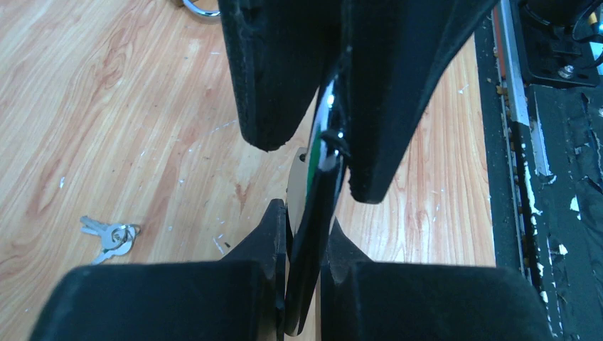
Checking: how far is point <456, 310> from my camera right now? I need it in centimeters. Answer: 3.2 cm
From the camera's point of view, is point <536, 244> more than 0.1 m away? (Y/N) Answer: Y
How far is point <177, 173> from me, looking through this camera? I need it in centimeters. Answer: 25.5 cm
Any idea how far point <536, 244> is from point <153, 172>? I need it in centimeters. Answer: 31.3 cm
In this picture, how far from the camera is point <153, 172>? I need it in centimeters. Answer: 25.5 cm
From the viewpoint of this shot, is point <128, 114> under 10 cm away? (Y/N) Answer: N
